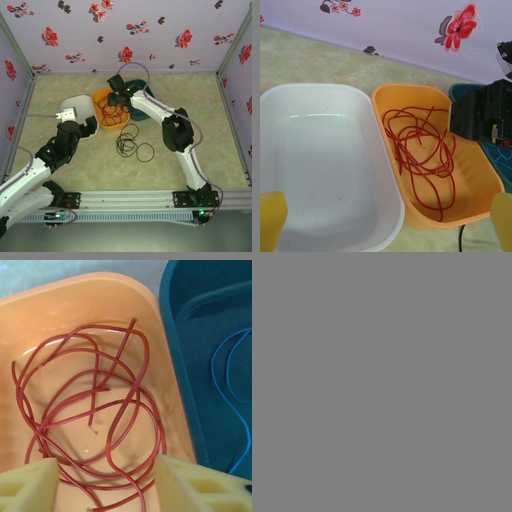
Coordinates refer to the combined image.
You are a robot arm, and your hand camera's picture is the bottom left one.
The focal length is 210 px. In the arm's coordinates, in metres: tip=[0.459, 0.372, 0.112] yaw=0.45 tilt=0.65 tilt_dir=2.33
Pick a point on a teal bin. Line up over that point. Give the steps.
Teal bin: pixel (196, 338)
Spot straight below the gripper: (129, 445)
Gap right in the image: about 0.062 m
Gap up in the image: about 0.089 m
Image right, in the arm's axes = (cos(yaw), sin(yaw)) = (cos(0.45), sin(0.45)) = (0.900, 0.435)
Image up, in the arm's axes = (-sin(yaw), cos(yaw)) = (-0.435, 0.900)
Move = gap right * image right + gap up * image up = 0.062 * (0.900, 0.435) + 0.089 * (-0.435, 0.900) = (0.017, 0.107) m
Goal = tip + move = (0.459, 0.372) + (0.017, 0.107) = (0.476, 0.479) m
Distance to move = sqrt(0.017^2 + 0.107^2) = 0.108 m
Lined up already (within 0.02 m)? 0.108 >= 0.02, so no
